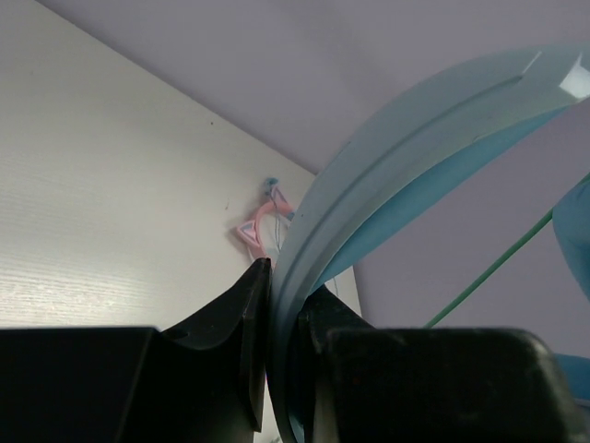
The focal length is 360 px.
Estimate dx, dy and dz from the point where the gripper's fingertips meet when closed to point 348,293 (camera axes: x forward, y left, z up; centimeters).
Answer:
(74.2, -13.0, -14.7)

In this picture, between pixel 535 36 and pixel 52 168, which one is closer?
pixel 52 168

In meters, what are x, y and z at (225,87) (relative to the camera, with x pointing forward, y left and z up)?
(0.622, 0.125, 0.241)

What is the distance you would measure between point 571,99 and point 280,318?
0.085 m

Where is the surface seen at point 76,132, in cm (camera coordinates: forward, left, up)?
(43.6, 27.1, 11.5)

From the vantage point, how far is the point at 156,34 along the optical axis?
51.0cm

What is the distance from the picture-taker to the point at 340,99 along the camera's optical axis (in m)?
0.688

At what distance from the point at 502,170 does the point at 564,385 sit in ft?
2.953

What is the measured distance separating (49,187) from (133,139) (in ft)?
0.473

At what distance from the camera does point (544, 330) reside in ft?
2.287

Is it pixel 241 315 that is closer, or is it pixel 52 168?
pixel 241 315

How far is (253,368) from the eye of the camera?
9.0cm

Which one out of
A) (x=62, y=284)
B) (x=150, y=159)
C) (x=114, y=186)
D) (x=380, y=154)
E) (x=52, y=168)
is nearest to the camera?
(x=380, y=154)

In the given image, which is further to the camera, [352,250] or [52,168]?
[52,168]

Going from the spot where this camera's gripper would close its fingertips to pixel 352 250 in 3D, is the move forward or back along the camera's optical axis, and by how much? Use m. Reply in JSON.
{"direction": "back", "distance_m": 0.045}

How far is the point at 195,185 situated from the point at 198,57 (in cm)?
19.7

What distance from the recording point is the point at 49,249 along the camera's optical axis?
1.216 feet

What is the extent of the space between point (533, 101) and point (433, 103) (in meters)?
0.020

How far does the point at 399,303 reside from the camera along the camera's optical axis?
0.881 meters

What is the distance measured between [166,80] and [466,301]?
74.5cm

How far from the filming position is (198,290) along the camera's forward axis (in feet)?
1.689

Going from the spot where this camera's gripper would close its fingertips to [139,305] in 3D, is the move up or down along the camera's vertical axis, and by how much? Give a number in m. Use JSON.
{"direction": "down", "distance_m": 0.078}

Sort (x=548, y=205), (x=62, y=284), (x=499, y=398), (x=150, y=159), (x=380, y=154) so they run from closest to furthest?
1. (x=499, y=398)
2. (x=380, y=154)
3. (x=62, y=284)
4. (x=150, y=159)
5. (x=548, y=205)

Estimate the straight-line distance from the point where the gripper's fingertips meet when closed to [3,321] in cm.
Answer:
31.7

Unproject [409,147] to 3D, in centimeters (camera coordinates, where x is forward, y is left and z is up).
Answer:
(8.2, -2.6, 1.8)

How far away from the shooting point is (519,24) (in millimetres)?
564

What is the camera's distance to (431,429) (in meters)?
0.028
